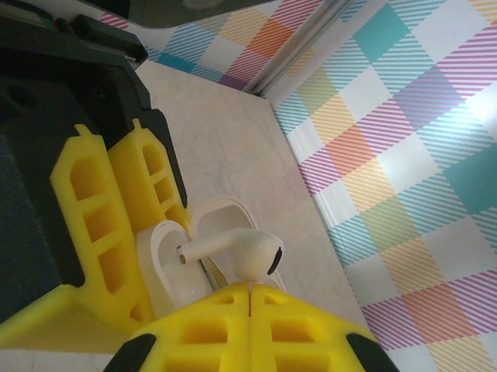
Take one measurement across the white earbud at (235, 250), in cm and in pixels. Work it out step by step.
True size ≈ 2.6 cm
Edges: (197, 240), (278, 263)
Apparent size = √((278 − 197)² + (263 − 240)²) = 84 px
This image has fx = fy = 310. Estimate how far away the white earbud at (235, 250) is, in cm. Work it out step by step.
Depth = focal length × true size ÷ apparent size = 310 × 2.6 ÷ 84 = 9.6 cm
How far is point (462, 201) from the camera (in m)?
0.520
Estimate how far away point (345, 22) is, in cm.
68.4
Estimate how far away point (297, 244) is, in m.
0.591
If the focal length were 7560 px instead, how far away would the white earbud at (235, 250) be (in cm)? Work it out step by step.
Depth = focal length × true size ÷ apparent size = 7560 × 2.6 ÷ 84 = 234.0 cm
